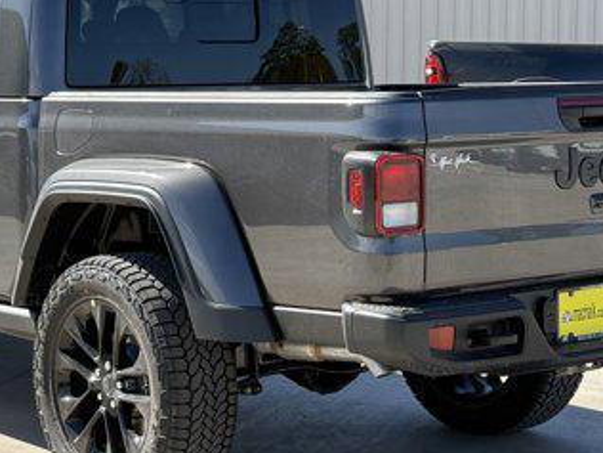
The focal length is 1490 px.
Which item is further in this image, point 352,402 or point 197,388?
point 352,402

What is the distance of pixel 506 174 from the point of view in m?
4.22

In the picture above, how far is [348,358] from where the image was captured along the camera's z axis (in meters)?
4.28

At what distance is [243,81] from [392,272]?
1777 millimetres

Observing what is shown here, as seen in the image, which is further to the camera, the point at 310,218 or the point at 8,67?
the point at 8,67

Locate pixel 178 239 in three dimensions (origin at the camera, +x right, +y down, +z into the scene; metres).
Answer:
(-0.36, 0.04, 4.37)

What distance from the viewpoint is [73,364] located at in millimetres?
4841

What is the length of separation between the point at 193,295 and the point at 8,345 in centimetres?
325

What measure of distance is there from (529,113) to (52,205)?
1.57 m

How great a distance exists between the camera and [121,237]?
5.02 metres

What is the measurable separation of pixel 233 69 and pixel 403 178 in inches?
69.0

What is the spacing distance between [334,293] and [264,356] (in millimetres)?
712

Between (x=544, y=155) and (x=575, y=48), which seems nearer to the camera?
(x=544, y=155)

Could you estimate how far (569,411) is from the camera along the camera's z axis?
20.3ft

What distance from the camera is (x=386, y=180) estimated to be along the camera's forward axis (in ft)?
13.0

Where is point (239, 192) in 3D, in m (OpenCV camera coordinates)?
(-0.18, -0.10, 4.34)

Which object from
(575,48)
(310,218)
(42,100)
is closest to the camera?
(310,218)

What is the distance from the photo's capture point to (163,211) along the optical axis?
4.38m

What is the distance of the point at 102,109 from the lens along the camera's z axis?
4.75 metres

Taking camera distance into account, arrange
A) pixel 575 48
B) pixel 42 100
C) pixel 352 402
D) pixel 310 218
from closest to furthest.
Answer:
pixel 310 218, pixel 42 100, pixel 352 402, pixel 575 48

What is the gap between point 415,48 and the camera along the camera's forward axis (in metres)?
20.0

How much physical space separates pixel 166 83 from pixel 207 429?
145 cm

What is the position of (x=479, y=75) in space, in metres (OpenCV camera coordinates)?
(1.51, -1.28, 12.75)
